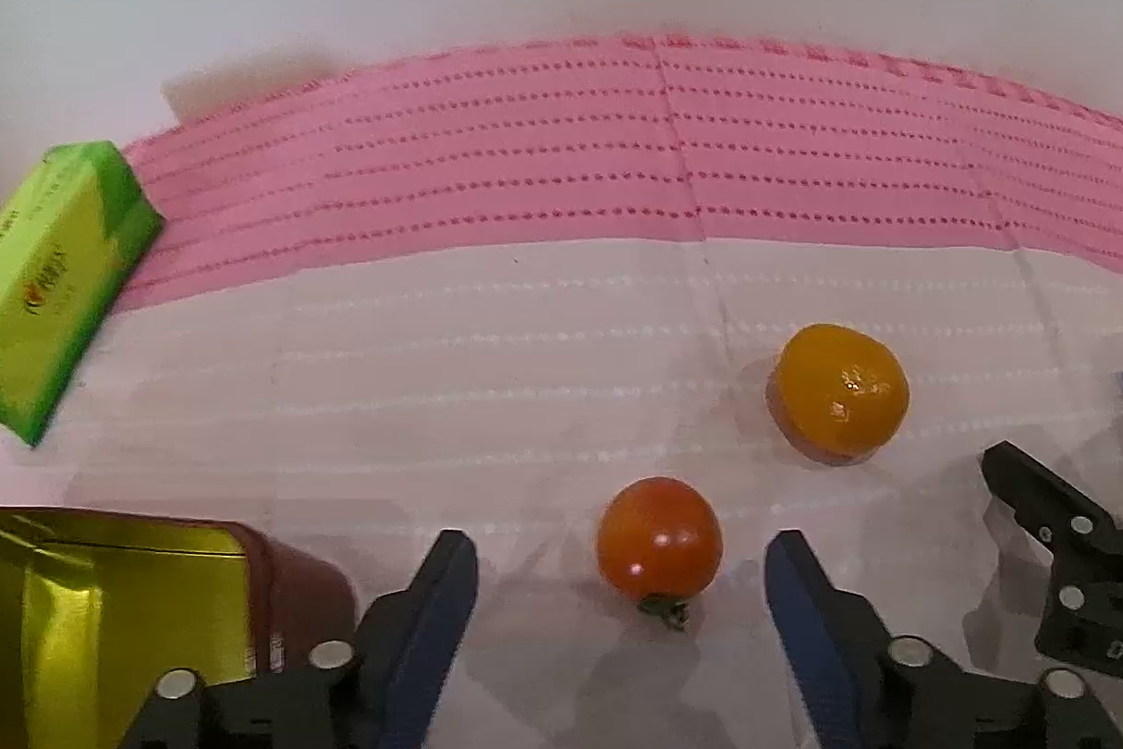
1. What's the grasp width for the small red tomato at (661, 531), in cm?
about 3 cm
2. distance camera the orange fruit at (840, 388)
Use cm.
about 14 cm
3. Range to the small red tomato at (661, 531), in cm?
about 13 cm
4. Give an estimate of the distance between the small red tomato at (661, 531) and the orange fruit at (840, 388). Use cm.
about 6 cm
